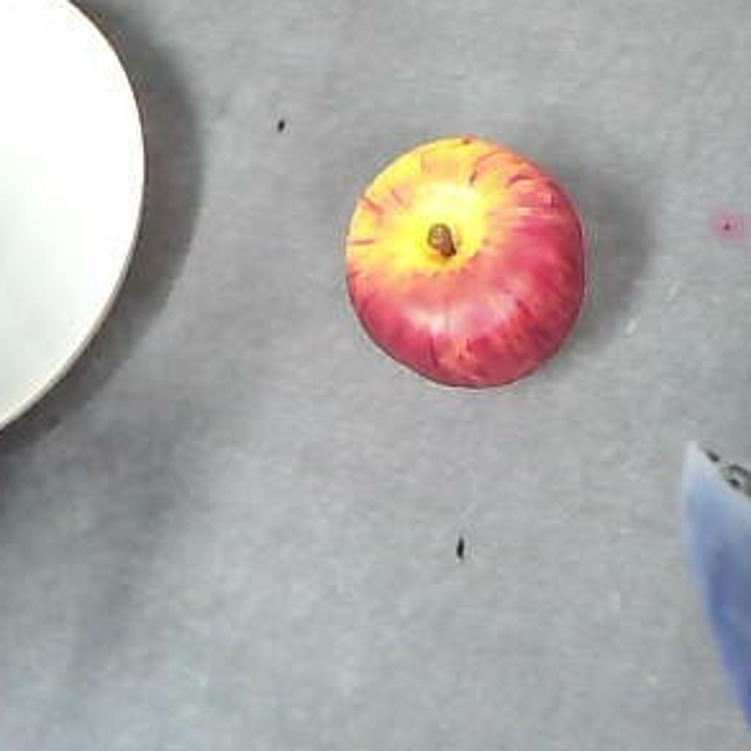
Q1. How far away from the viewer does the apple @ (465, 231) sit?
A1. 329 mm from the camera.

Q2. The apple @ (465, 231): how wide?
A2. I'd put it at 67 mm.

